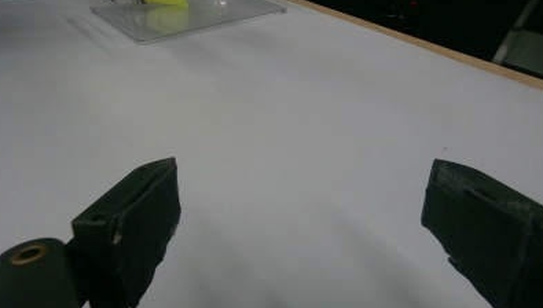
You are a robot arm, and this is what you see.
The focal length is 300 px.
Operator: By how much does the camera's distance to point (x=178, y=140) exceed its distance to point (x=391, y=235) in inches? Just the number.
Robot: 2.0
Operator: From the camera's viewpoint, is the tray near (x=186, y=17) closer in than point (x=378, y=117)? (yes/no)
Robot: No.
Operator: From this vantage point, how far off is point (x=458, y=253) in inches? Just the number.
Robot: 3.1
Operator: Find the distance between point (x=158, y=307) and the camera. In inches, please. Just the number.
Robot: 5.2
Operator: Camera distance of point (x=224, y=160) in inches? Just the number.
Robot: 8.2
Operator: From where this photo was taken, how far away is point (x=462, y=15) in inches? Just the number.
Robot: 59.1
